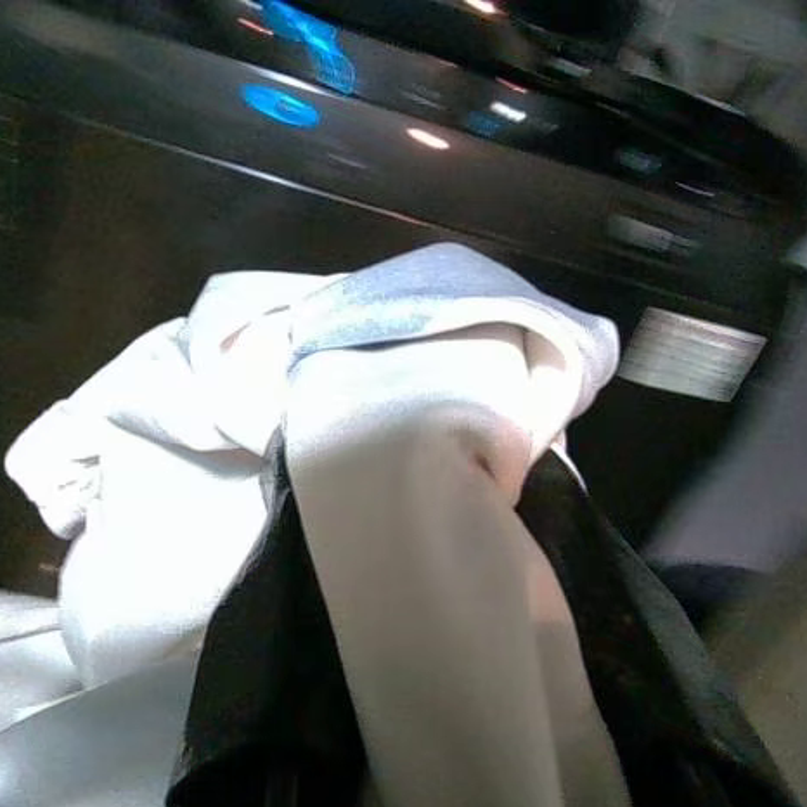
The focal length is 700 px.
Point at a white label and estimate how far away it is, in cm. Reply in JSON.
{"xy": [677, 354], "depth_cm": 42.1}
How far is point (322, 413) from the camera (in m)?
0.067
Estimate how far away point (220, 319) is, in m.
0.103
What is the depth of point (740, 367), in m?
0.430
